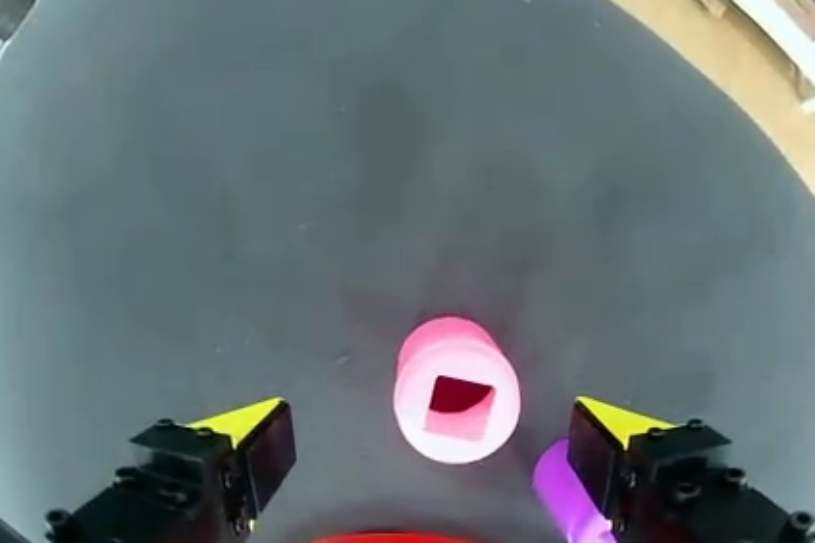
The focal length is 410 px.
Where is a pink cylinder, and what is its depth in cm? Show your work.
Location: (459, 387)
Endpoints: (395, 390), (519, 390)
Span in pixels = 519 - 395 = 124 px
Physical span ≈ 3.3 cm
Distance from the camera = focal length × physical span / span in pixels = 410 × 3.3 / 124 = 10.9 cm
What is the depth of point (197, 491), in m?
0.057
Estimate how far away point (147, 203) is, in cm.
15.2
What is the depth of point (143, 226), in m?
0.151
